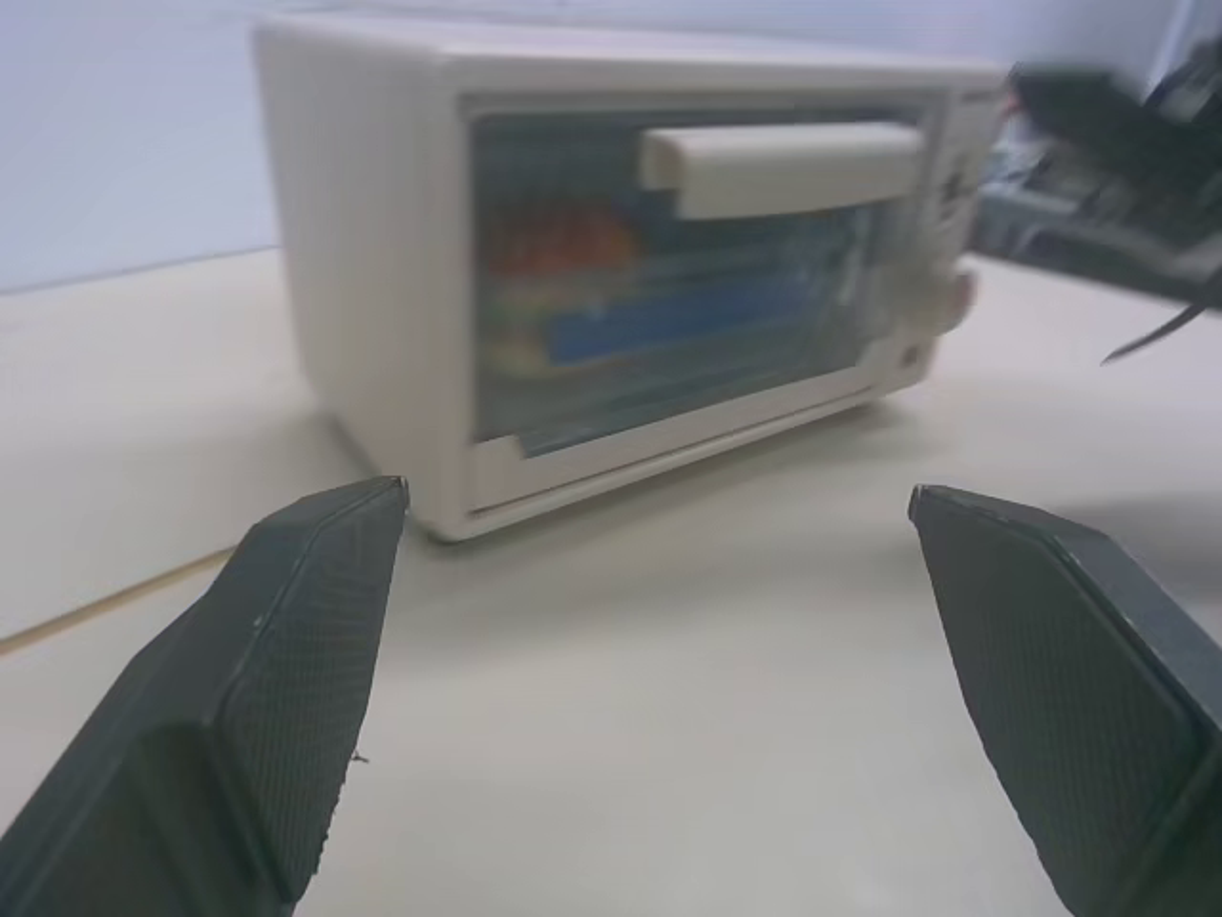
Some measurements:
the white bar handle width	0.029 metres
